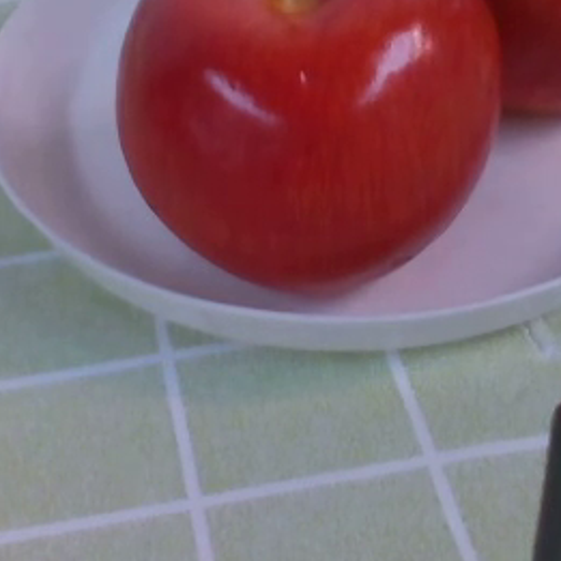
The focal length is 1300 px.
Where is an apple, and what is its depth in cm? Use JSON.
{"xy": [310, 74], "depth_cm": 24.4}
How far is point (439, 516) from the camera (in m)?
0.252
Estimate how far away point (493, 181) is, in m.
0.316
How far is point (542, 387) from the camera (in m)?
0.272
